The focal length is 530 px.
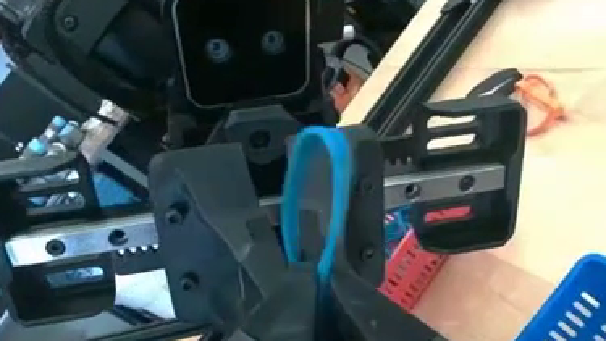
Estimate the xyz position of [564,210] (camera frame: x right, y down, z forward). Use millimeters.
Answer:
(195, 31, 401)

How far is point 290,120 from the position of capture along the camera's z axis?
17.7 centimetres

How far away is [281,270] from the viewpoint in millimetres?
126

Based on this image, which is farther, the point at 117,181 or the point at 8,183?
the point at 117,181

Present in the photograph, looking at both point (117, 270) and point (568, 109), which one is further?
point (568, 109)

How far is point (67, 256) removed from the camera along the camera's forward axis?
167 mm

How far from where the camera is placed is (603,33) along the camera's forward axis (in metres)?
0.490

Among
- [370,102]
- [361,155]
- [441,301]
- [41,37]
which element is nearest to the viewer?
[361,155]

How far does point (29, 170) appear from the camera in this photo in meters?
0.159

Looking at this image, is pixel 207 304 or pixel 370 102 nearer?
pixel 207 304

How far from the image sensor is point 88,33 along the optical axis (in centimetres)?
21.5

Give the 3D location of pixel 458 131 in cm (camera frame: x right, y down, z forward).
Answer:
(5.4, -1.3, 18.7)

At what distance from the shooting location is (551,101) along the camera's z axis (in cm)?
47.6

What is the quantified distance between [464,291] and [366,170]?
30.6 centimetres

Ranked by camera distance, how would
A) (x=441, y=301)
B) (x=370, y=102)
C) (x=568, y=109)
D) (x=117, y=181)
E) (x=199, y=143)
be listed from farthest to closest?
(x=117, y=181)
(x=370, y=102)
(x=568, y=109)
(x=441, y=301)
(x=199, y=143)

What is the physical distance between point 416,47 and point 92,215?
64.0 cm

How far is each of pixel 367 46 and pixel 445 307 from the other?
205.4 centimetres

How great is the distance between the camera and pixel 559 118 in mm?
465

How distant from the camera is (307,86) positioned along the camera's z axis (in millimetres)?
185

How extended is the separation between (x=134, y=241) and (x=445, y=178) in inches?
4.26

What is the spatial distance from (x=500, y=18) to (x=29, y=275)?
2.006ft

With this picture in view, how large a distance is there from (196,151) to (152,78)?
0.086 m

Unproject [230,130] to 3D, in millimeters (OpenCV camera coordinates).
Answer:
(-24, -13, 172)
